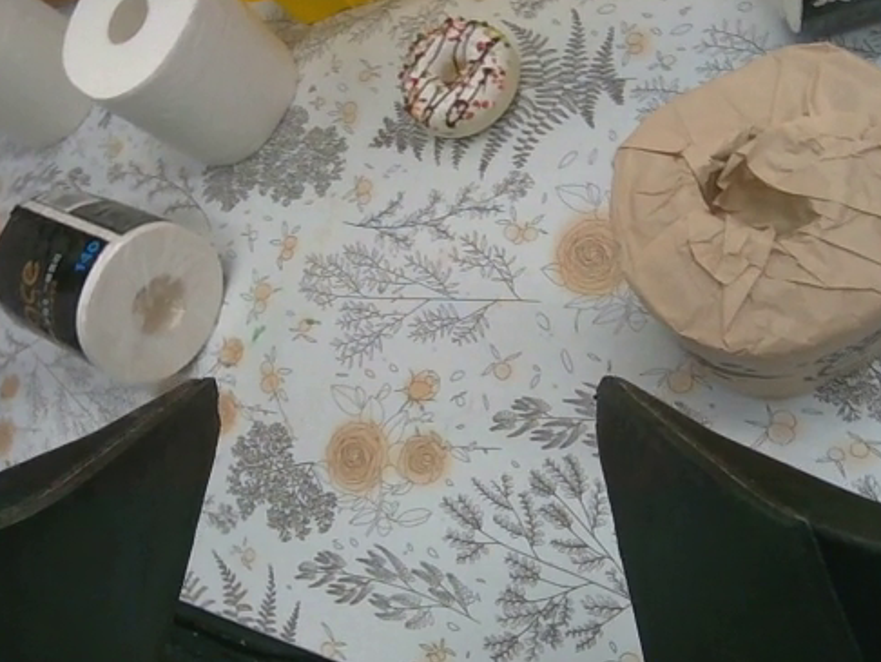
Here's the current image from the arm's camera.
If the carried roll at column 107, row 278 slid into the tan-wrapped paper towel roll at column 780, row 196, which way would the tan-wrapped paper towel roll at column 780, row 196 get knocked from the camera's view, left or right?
right

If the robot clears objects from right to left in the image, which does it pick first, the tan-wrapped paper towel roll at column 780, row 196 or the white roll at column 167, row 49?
the tan-wrapped paper towel roll

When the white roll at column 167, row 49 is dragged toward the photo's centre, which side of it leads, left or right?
right

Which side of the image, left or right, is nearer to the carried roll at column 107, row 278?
left

